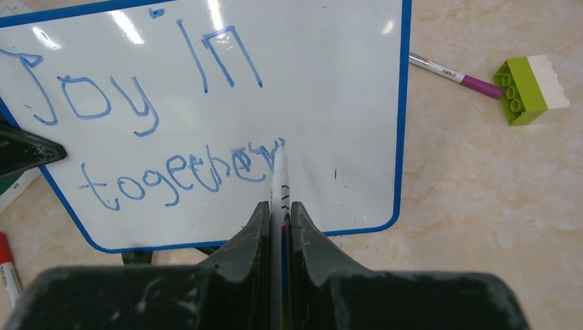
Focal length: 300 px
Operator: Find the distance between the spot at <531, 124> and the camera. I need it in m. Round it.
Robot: ~0.31 m
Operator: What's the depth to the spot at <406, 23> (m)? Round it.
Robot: ~0.18 m
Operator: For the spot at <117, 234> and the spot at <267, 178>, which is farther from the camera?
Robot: The spot at <117, 234>
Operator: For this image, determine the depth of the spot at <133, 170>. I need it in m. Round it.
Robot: ~0.25 m
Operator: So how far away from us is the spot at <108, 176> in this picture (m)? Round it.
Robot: ~0.25 m
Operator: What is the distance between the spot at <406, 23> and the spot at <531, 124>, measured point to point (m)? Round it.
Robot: ~0.23 m
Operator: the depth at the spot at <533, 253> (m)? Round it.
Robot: ~0.27 m
